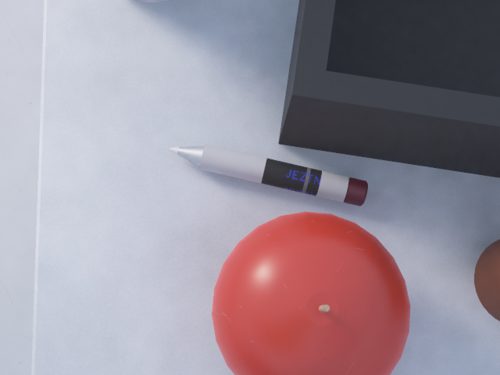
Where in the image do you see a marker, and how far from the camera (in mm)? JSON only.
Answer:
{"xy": [276, 173], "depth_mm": 321}

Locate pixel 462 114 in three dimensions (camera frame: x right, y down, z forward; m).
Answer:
(0.083, -0.028, 0.264)

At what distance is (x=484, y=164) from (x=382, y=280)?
96mm

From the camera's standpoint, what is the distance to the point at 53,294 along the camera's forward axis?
0.32 meters

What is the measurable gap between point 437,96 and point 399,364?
0.13 meters

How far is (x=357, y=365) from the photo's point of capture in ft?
0.82

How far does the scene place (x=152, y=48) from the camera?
0.34m

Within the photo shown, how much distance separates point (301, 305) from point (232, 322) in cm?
2.9

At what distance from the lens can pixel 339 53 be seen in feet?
1.13

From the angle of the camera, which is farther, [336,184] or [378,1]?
[378,1]

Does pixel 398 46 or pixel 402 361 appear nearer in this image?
pixel 402 361

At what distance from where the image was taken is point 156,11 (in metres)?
0.35

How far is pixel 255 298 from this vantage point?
0.25 metres

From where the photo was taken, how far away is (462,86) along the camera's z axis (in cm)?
34.3

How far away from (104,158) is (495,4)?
215mm

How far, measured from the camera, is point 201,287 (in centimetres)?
32.2

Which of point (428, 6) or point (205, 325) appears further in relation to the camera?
point (428, 6)

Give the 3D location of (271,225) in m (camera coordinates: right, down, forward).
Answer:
(0.009, 0.015, 0.275)
